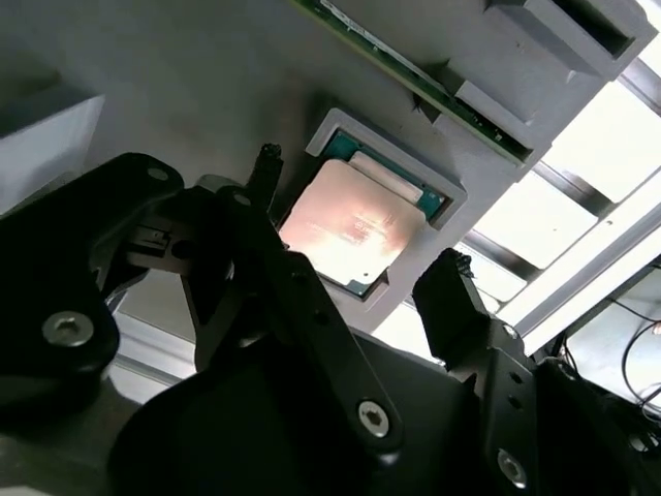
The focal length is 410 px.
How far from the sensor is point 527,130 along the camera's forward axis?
4.74 inches

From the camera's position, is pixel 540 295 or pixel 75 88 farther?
pixel 540 295

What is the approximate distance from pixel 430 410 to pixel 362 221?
0.261 feet

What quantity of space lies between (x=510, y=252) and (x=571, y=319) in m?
0.054

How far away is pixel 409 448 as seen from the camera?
0.066 meters

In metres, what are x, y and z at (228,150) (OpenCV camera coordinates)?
(-0.036, -0.035, 0.148)

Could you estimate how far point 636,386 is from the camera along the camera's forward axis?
128.7 centimetres

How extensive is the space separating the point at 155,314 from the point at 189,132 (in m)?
0.093

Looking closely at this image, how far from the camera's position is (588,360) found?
3.993 ft

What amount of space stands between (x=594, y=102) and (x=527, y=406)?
4.54 inches

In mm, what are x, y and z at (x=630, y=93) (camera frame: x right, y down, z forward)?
(106, -53, 142)

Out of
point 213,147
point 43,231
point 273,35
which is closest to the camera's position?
point 43,231

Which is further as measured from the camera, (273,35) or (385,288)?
(385,288)

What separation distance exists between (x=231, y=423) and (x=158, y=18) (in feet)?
0.404

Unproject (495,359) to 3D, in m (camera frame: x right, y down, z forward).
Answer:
(0.039, 0.027, 0.096)

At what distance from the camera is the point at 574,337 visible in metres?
1.165

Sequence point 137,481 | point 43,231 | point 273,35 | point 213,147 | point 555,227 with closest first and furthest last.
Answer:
1. point 137,481
2. point 43,231
3. point 273,35
4. point 213,147
5. point 555,227

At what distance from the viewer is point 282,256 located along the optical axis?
0.304 ft

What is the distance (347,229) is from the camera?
14.7cm

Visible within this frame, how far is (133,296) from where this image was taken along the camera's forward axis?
7.33 inches

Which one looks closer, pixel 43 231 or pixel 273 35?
pixel 43 231

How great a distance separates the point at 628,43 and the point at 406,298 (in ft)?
0.407

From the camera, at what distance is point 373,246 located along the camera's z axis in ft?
0.495
